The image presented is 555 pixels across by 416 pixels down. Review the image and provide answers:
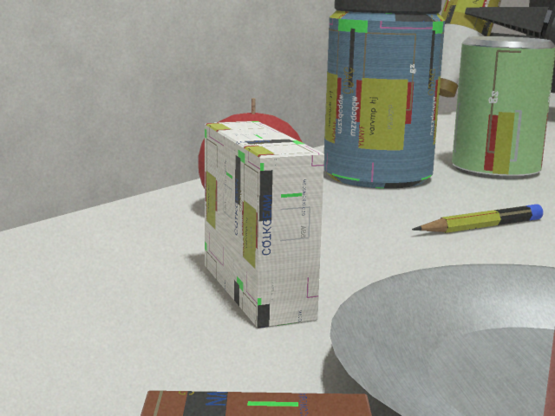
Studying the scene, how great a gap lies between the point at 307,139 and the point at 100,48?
1.301ft

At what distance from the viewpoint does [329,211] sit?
54.7 cm

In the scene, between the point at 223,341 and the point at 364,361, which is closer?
the point at 364,361

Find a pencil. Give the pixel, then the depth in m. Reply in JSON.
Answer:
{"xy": [483, 219], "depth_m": 0.511}

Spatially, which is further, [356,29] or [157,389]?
[356,29]

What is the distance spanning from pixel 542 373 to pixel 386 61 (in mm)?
317

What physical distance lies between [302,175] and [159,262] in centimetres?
12.8

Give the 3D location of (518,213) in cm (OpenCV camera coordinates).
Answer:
(15.8, 0.4, 52.4)

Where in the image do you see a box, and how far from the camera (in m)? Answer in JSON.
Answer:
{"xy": [264, 220], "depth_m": 0.344}

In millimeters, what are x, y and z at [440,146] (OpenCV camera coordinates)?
(160, -61, 781)

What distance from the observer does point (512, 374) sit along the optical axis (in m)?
0.31

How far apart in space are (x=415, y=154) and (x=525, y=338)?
0.28 meters

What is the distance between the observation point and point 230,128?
1.303 ft

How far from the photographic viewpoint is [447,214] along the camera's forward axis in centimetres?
54.5

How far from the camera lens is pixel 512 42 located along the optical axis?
2.035 ft

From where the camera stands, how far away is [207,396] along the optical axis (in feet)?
0.82

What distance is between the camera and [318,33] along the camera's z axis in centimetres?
107.8

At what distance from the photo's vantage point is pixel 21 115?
713 millimetres

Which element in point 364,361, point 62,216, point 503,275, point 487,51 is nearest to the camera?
point 364,361
